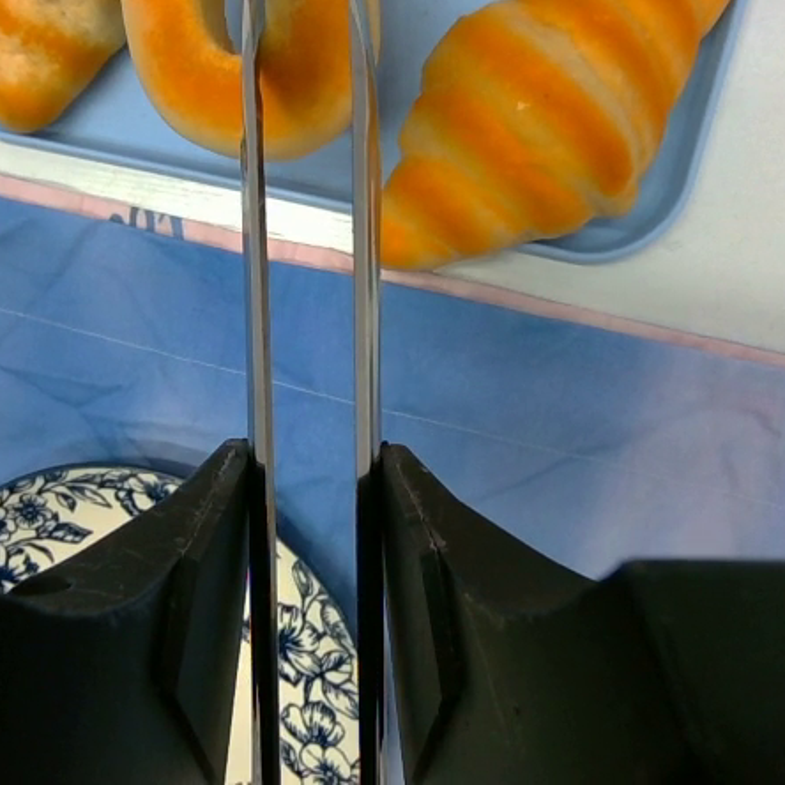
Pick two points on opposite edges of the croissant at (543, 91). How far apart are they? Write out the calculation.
Physical size ≈ 7.6 cm
Edges: (441, 43), (658, 146)
Apparent size = √((658 − 441)² + (146 − 43)²) = 240 px
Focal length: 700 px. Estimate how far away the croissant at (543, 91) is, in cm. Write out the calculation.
Distance = focal length × physical size / apparent size = 700 × 7.6 / 240 = 22.2 cm
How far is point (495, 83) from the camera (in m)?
0.21
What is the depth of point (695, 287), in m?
0.25
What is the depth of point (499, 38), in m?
0.21
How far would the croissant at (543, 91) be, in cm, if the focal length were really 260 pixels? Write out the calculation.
Distance = focal length × physical size / apparent size = 260 × 7.6 / 240 = 8.2 cm
